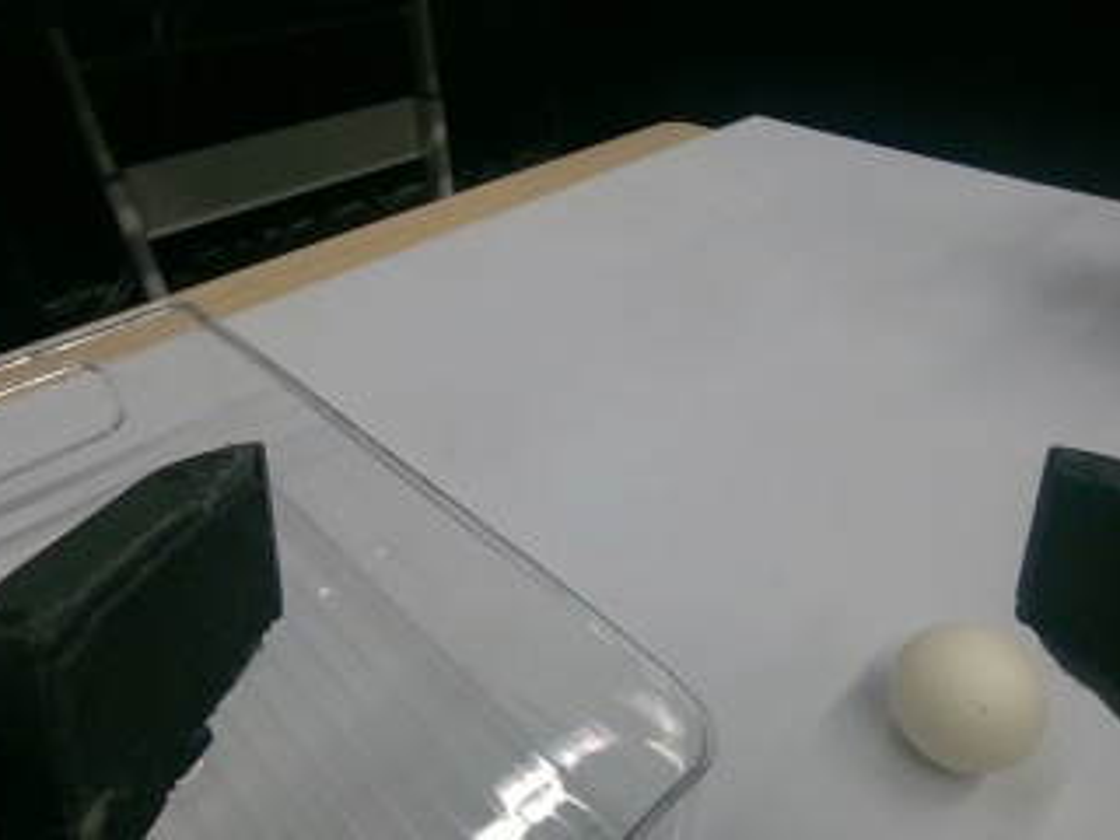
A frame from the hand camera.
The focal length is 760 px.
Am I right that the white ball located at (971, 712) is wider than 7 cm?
No
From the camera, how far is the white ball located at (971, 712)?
Approximately 19.7 cm
